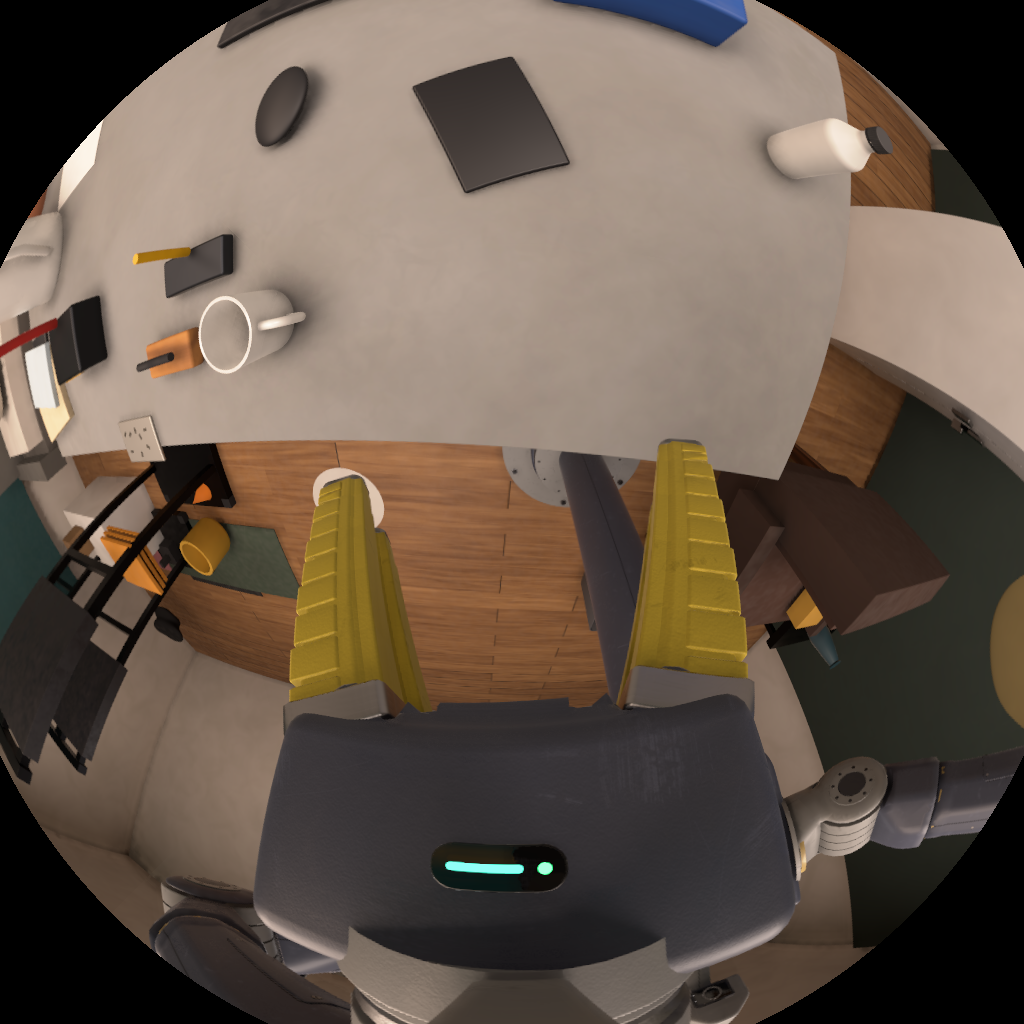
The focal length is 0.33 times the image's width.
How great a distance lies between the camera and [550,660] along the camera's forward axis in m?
2.253

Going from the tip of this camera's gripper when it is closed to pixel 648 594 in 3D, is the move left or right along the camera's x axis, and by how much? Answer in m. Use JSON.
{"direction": "right", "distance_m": 0.031}

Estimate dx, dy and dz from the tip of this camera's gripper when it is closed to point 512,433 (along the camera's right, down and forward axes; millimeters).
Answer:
(0, -94, 285)

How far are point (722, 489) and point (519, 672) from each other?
201.0 centimetres

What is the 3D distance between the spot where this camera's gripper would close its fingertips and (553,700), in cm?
10.0

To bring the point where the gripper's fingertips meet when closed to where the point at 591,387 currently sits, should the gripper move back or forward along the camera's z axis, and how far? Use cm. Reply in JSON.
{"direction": "forward", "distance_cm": 24.7}

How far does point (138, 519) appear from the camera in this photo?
49.46 inches

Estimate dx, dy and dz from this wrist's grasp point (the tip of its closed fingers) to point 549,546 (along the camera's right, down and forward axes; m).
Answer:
(0.175, 0.168, 1.435)

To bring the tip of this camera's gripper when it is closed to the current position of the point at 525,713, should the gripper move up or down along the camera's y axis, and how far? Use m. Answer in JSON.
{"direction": "down", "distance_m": 0.042}

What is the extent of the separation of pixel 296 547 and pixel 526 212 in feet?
6.060

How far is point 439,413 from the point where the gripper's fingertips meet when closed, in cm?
30.5

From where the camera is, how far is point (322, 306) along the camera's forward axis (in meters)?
0.317

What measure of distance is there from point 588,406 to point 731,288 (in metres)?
0.255

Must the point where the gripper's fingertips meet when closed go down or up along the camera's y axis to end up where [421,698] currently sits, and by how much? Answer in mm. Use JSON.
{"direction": "down", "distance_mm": 61}

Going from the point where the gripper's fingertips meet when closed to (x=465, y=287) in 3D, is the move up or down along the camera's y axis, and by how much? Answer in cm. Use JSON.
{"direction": "up", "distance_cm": 24.2}

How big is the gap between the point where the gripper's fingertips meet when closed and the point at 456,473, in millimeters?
1224

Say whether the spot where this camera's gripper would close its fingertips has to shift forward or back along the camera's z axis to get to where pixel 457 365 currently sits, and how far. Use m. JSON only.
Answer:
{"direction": "forward", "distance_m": 0.229}

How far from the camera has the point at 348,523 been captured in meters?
0.107

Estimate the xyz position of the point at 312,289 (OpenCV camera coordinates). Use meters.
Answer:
(-0.241, -0.269, 0.302)

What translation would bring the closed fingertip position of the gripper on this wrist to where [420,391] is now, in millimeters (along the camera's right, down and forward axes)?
(-113, -142, 247)
